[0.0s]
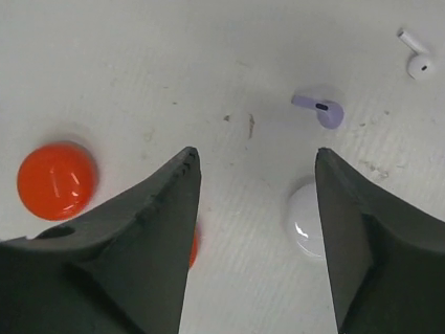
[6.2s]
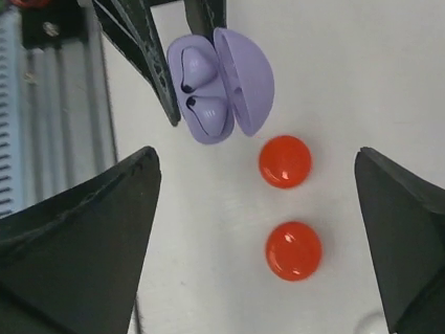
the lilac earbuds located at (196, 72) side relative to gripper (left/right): Left.
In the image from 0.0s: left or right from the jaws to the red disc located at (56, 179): Left.
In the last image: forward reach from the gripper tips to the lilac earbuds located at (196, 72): 4 cm.
